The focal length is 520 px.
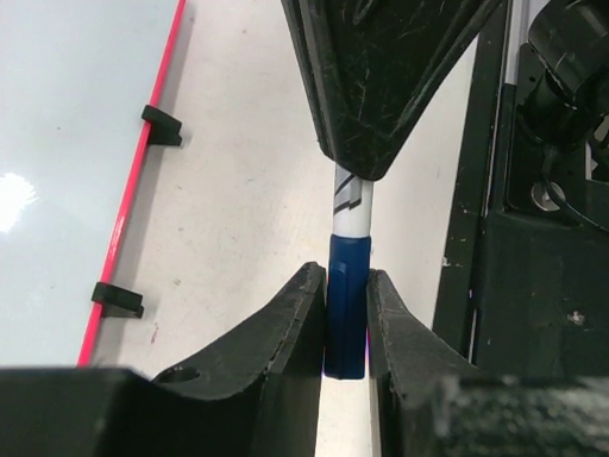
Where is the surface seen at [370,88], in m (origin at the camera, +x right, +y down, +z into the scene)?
(0.015, -0.032, 0.115)

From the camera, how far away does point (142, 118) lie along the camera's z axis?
41.9 cm

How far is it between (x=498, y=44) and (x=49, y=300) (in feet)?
1.524

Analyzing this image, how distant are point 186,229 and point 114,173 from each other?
0.067 m

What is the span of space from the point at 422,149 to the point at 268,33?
0.636ft

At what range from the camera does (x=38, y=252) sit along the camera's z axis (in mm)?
398

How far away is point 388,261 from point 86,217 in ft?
0.755

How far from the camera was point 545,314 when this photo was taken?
0.381 m

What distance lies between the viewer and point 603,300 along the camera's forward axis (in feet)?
1.260

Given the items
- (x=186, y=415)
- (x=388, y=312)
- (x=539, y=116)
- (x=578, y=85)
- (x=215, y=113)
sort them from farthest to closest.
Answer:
1. (x=215, y=113)
2. (x=539, y=116)
3. (x=578, y=85)
4. (x=388, y=312)
5. (x=186, y=415)

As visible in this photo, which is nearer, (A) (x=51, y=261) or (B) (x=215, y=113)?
(A) (x=51, y=261)

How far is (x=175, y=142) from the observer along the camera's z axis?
444 mm

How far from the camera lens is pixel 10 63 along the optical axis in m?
0.469

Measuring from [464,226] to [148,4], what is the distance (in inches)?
14.61

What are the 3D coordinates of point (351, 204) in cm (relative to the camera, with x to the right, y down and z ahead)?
(1.2, -0.6, 12.7)

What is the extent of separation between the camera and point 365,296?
132 millimetres

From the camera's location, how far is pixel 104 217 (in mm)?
397

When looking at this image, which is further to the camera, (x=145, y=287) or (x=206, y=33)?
(x=206, y=33)

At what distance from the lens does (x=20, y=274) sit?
392 mm

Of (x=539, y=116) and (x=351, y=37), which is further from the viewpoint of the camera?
(x=539, y=116)

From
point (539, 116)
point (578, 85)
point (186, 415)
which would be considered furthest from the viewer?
point (539, 116)

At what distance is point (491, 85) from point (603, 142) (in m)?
0.119

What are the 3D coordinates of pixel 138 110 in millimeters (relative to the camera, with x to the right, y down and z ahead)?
(-134, -97, 435)
